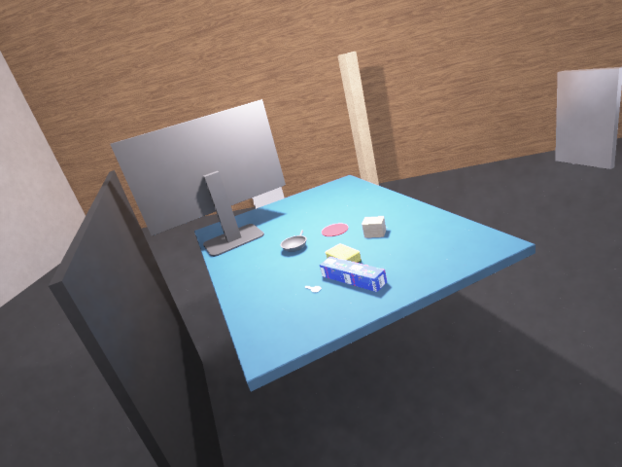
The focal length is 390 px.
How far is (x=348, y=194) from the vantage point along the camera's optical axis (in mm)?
1700

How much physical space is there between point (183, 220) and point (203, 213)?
0.077 metres

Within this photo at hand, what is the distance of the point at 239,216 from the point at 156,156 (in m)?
0.530

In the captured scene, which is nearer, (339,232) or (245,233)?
(339,232)

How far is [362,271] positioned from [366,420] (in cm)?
74.3

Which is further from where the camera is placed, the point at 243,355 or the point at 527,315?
the point at 527,315

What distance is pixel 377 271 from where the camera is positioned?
39.31 inches

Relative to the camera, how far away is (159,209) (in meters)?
1.369

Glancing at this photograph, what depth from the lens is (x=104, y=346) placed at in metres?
0.683

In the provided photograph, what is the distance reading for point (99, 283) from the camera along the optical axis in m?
0.795

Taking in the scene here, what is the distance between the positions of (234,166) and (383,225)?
0.598 metres

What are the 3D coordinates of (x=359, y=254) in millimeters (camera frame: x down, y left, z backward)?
(61, -141, -1131)

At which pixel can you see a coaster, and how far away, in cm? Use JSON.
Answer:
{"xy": [334, 230], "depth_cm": 138.3}

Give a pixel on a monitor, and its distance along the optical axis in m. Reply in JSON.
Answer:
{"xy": [203, 171], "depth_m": 1.403}

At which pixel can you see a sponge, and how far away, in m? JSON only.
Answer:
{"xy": [344, 253], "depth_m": 1.140}

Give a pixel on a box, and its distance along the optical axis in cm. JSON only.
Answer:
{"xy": [354, 273], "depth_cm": 101.8}

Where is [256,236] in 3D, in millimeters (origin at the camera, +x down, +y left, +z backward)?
(13, 210, -1482)

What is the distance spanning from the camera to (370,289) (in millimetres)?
1001

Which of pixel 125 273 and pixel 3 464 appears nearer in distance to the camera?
pixel 125 273

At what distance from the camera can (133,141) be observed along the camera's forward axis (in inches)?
50.15

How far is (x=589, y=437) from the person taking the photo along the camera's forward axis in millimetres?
1209
